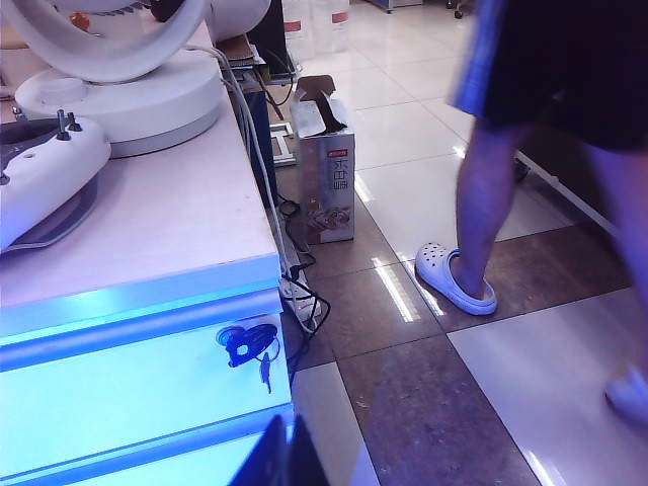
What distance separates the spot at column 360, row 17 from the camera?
Its depth is about 4088 mm.
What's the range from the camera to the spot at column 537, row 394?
1103 mm.
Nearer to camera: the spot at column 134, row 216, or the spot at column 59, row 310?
The spot at column 59, row 310 is the nearer one.
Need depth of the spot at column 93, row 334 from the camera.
The depth is 333 mm.
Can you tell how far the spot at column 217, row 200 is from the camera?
Roughly 388 mm.
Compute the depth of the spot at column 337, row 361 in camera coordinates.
Estimated at 1191 mm.
